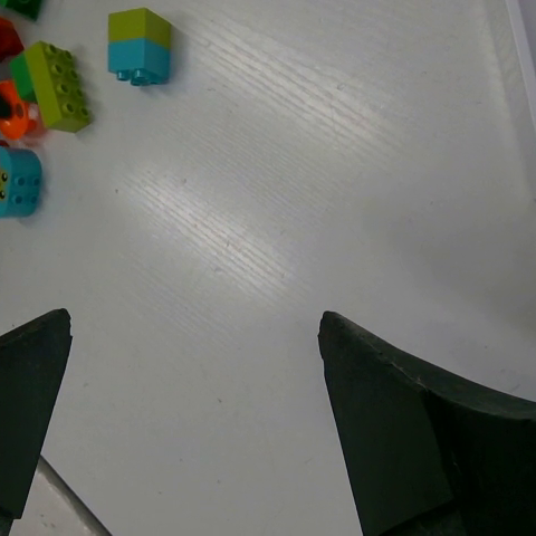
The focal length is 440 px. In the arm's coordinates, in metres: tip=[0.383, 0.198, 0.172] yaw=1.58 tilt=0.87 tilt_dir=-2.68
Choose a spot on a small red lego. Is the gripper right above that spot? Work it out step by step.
Small red lego: at (5, 45)
Going straight down, the gripper lands at: (315, 269)
Offset right in the picture ≈ -0.267 m
Offset up in the picture ≈ 0.181 m
Picture right, in the arm's axes = (cos(yaw), sin(yaw)) = (cos(1.58), sin(1.58)) = (-0.009, 1.000)
Picture up, in the arm's axes = (-sin(yaw), cos(yaw)) = (-1.000, -0.009)
Move = offset right · picture right + offset up · picture up = -0.267 · (-0.009, 1.000) + 0.181 · (-1.000, -0.009) = (-0.179, -0.269) m
Goal = tip + move = (0.383, 0.198) + (-0.179, -0.269) = (0.204, -0.071) m
Length of the move = √((-0.179)² + (-0.269)²) = 0.323 m
Lined up (within 0.02 m)? 0.323 ≥ 0.02, so no
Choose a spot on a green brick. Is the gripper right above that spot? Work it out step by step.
Green brick: at (139, 22)
Going straight down, the gripper lands at: (315, 269)
Offset right in the picture ≈ -0.113 m
Offset up in the picture ≈ 0.162 m
Picture right, in the arm's axes = (cos(yaw), sin(yaw)) = (cos(1.58), sin(1.58)) = (-0.009, 1.000)
Picture up, in the arm's axes = (-sin(yaw), cos(yaw)) = (-1.000, -0.009)
Move = offset right · picture right + offset up · picture up = -0.113 · (-0.009, 1.000) + 0.162 · (-1.000, -0.009) = (-0.161, -0.114) m
Goal = tip + move = (0.383, 0.198) + (-0.161, -0.114) = (0.222, 0.084) m
Length of the move = √((-0.161)² + (-0.114)²) = 0.197 m
Lined up (within 0.02 m)? 0.197 ≥ 0.02, so no
